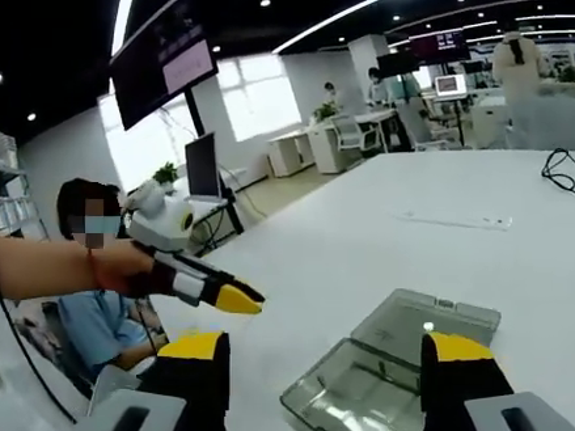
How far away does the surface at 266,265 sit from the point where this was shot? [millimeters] 654 mm
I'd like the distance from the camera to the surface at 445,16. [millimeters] 4043 mm
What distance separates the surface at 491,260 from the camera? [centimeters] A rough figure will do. 37 cm
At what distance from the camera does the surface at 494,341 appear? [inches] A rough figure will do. 10 in
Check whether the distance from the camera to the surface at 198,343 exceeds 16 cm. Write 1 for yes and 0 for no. 0
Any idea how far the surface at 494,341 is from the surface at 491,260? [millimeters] 177 mm
